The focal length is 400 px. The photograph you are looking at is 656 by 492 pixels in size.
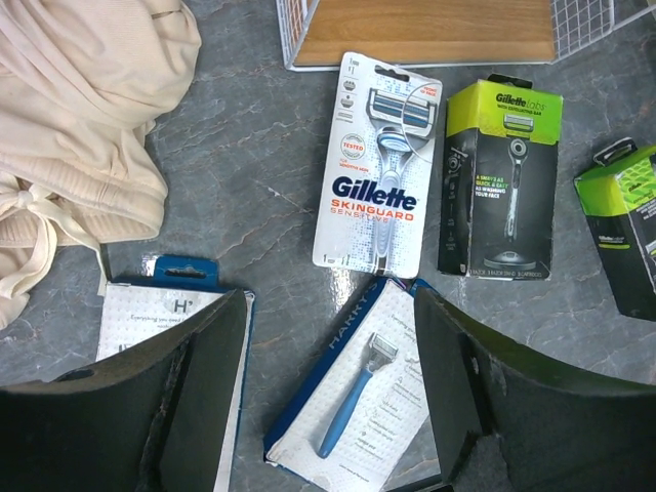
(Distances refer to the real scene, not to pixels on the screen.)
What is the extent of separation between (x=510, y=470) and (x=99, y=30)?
32.5cm

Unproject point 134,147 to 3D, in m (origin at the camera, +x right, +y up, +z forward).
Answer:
(-0.153, 0.077, 0.306)

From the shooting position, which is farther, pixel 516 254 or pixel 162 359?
pixel 516 254

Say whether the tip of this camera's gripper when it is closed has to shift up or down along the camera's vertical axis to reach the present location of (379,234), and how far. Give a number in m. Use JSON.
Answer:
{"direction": "up", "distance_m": 0.031}

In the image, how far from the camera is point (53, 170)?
28.6 cm

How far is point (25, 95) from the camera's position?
11.03 inches

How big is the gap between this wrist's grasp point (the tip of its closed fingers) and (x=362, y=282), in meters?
0.25

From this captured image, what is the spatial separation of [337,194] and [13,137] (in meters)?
0.24

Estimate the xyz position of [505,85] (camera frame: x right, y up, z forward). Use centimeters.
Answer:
(16.2, 15.2, 37.5)

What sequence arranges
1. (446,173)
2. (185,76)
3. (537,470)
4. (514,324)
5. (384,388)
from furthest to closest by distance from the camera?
(514,324) > (446,173) > (384,388) > (185,76) > (537,470)

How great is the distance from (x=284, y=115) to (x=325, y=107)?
41mm

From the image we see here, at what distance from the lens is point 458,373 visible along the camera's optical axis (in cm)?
9.5

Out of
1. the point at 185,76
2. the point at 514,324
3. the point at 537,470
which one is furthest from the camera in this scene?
the point at 514,324

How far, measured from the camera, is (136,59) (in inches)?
10.84

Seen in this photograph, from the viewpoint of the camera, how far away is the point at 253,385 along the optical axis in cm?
37.1

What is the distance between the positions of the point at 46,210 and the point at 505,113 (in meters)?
0.39

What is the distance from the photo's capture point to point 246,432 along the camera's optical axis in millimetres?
371

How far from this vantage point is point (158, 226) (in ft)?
1.06

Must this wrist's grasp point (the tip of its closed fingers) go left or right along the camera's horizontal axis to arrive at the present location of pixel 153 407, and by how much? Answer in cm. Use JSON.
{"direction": "left", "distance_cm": 3.1}

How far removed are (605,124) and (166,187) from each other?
1.617ft

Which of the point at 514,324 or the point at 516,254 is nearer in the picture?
the point at 516,254

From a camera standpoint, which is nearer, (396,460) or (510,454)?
(510,454)

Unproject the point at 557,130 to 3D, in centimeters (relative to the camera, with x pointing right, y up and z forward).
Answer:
(21.9, 11.5, 39.1)

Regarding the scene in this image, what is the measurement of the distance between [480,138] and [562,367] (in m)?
0.33

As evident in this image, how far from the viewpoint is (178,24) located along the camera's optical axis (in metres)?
0.31

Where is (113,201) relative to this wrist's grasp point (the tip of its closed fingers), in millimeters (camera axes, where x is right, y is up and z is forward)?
(-166, 54, 154)

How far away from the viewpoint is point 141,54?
27.5 cm
